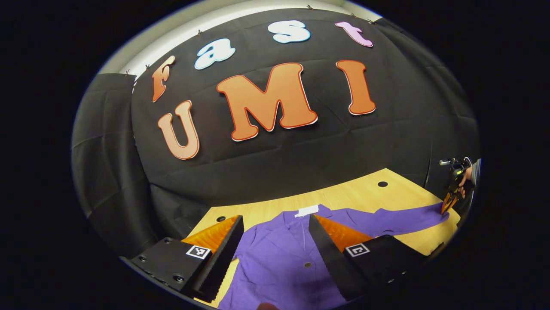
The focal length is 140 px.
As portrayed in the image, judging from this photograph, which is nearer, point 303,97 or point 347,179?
point 303,97

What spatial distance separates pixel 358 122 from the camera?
528 millimetres

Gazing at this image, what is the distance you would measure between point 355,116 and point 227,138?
60.1 cm

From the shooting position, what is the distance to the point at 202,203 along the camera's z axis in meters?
0.799

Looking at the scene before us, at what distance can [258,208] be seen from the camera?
0.708 m

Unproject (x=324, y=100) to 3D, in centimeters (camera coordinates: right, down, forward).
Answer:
(20.7, -27.3, 49.8)

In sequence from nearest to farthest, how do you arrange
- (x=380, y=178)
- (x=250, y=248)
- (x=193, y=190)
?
(x=250, y=248)
(x=380, y=178)
(x=193, y=190)

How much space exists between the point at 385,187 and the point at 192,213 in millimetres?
1241

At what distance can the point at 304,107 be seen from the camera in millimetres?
523

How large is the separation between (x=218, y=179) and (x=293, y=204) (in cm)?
42.7

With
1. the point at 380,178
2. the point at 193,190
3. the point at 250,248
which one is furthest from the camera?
the point at 193,190

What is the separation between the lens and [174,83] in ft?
1.719

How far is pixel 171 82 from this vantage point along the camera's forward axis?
1.712ft

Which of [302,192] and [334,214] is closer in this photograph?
[334,214]

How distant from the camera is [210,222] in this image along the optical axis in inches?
25.68

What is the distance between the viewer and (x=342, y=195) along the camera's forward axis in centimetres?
58.7

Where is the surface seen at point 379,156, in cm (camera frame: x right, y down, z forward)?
(57.1, -1.2, 58.7)

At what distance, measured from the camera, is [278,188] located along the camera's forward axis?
0.713 m

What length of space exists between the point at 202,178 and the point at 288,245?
60.6 cm

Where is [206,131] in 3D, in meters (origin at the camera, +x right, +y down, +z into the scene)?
(-0.335, -0.145, 0.604)

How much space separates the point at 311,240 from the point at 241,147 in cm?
53.2

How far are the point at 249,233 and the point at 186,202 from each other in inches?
23.51

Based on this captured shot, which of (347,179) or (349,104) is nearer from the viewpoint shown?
(349,104)
